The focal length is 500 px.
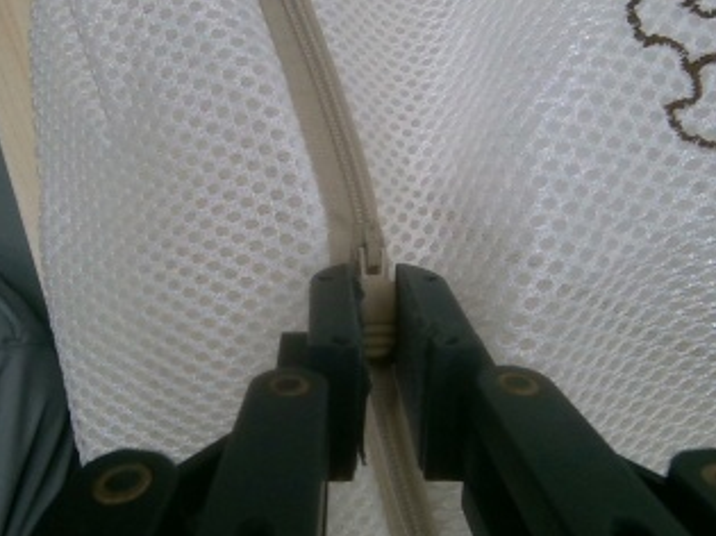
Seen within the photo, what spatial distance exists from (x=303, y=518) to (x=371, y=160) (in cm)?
8.1

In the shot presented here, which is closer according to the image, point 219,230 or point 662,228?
point 219,230

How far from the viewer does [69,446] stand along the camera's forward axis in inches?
8.46

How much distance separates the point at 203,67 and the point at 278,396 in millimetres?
65

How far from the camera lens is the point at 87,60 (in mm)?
100

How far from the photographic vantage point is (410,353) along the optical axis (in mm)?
83

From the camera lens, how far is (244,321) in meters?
0.095

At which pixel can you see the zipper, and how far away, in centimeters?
[328, 123], 9.6 centimeters

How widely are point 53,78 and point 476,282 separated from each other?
0.106 m

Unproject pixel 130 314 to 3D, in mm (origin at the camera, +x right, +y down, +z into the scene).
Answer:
(-46, 9, 97)

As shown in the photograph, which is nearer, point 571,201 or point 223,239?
point 223,239

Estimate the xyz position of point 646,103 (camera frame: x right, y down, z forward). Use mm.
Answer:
(70, -40, 125)

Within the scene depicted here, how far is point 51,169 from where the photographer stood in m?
0.109

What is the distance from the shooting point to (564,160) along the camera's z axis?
0.129 meters

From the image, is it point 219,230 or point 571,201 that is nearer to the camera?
point 219,230

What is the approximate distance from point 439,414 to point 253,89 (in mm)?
67

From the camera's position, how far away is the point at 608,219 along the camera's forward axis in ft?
0.419

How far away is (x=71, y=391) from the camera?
0.359ft
